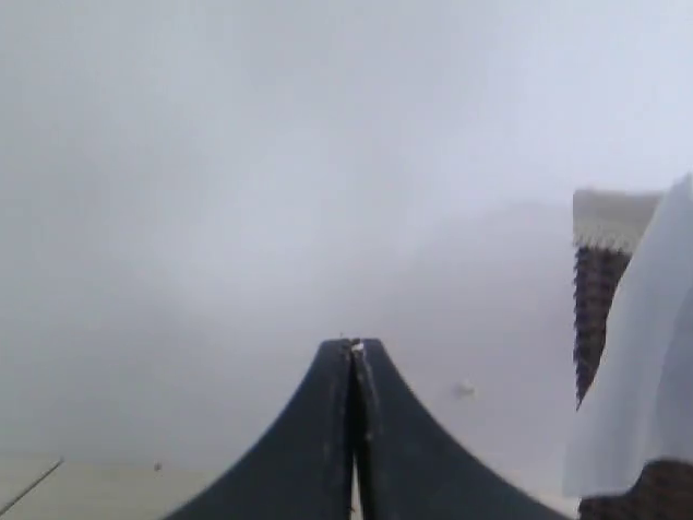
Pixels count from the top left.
Q1. Which is closer: the basket at <596, 315>, point <666, 442>?
A. point <666, 442>
B. the basket at <596, 315>
A1. A.

Q2. Is point <678, 134> nearer the camera than the T-shirt at <641, 368>, or is it the reverse?
A. point <678, 134>
B. the T-shirt at <641, 368>
A2. B.

Q3. Is the gap between the camera and point <656, 269> smaller than 0.23 m?
A. No
B. Yes
A3. A.

